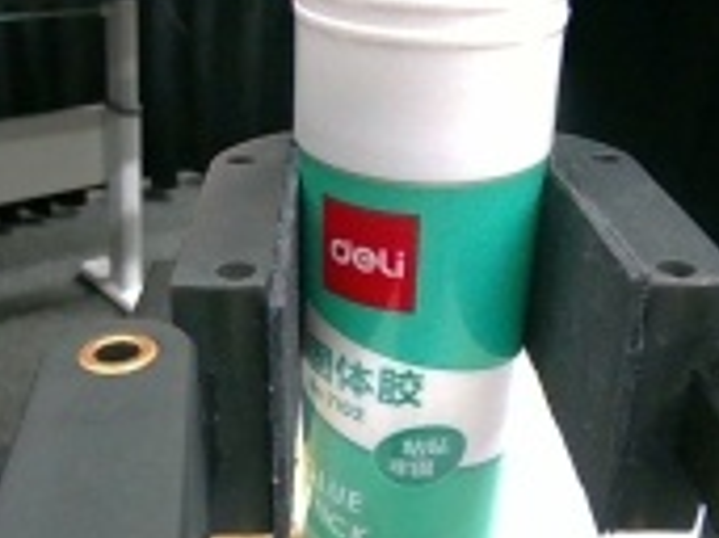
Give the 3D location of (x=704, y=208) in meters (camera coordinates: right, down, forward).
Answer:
(0.479, -0.085, 1.272)

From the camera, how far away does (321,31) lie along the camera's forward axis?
0.08 metres

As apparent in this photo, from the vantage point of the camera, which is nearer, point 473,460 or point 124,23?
point 473,460

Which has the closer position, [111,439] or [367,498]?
[111,439]

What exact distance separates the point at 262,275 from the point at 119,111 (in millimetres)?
1637

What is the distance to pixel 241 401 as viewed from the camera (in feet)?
0.25

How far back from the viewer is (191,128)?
89.67 inches

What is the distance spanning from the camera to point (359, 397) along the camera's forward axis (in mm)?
101

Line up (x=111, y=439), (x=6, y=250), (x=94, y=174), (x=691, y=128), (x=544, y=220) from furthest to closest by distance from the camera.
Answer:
(x=6, y=250)
(x=94, y=174)
(x=691, y=128)
(x=544, y=220)
(x=111, y=439)

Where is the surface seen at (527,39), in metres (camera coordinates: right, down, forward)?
(0.015, -0.020, 0.080)

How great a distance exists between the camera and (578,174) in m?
0.09

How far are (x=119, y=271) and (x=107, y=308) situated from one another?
78mm

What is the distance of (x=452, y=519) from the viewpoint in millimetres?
104

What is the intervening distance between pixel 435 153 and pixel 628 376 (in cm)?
2.5

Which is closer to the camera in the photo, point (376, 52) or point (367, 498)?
point (376, 52)

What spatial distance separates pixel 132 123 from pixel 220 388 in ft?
5.40

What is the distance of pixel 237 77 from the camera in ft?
7.63

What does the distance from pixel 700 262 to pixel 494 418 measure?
0.04 metres

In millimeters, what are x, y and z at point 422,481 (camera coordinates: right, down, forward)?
(7, 23, 101)

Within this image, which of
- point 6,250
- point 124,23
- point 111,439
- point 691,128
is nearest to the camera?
point 111,439

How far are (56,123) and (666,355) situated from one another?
168.9 centimetres

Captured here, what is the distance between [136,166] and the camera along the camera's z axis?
5.518ft

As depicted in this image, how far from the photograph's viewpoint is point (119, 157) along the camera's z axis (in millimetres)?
1658
